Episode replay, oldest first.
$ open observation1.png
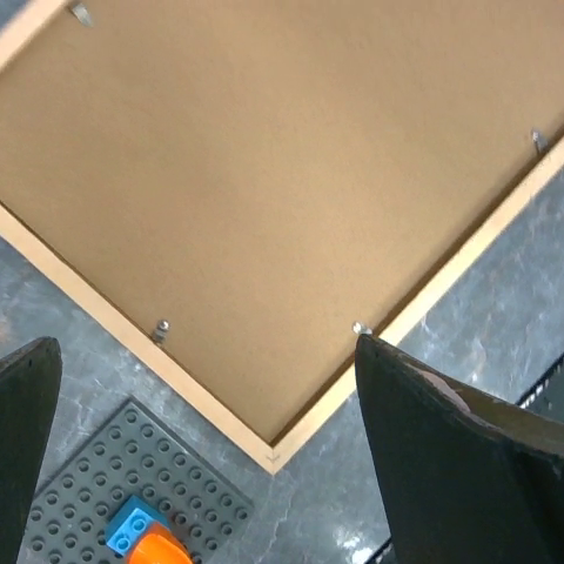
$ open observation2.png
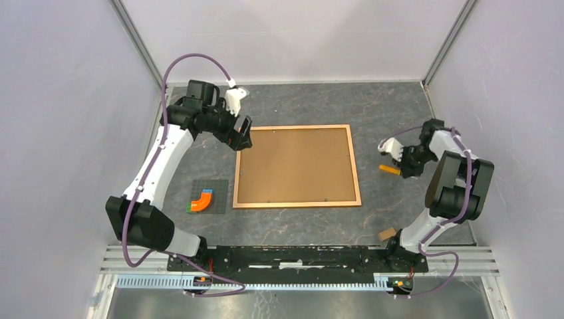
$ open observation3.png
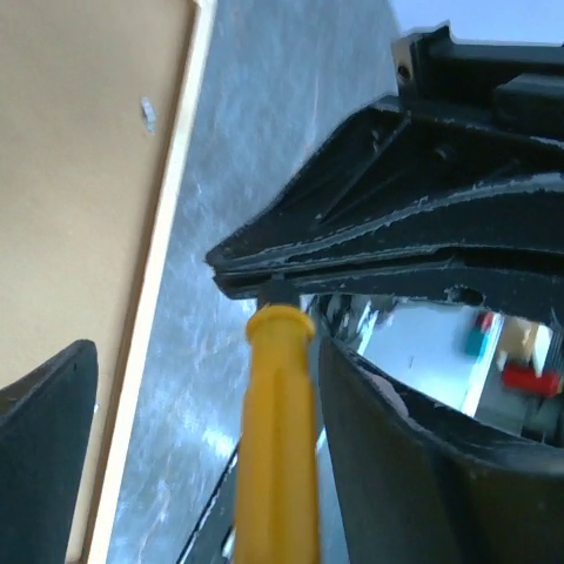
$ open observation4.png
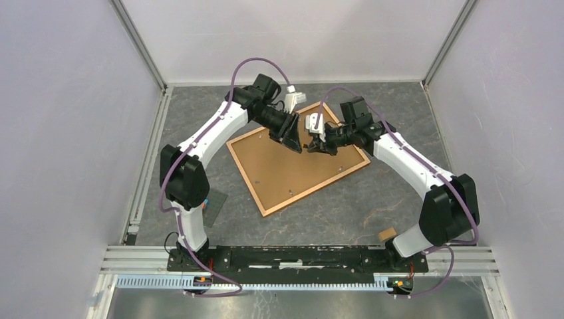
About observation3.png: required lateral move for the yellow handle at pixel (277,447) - right
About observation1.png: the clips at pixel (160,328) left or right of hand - left
